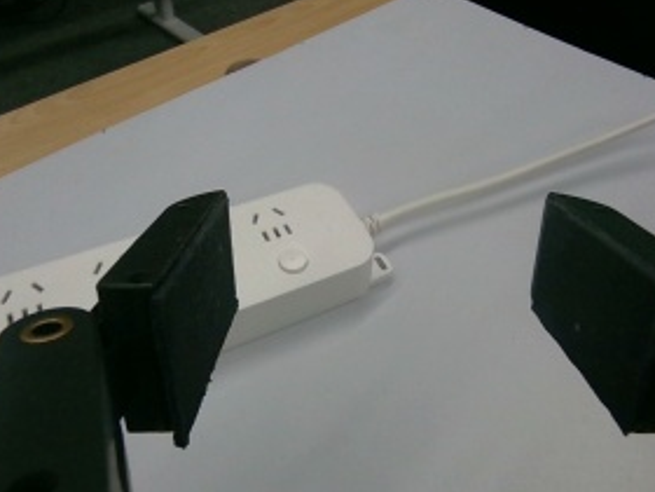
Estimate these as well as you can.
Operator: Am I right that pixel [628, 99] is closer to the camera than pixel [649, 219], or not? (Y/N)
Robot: N
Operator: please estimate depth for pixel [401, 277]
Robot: Around 30.0 cm
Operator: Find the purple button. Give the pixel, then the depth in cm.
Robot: Not in view
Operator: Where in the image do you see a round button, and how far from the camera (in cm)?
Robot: [293, 261], 26.5 cm
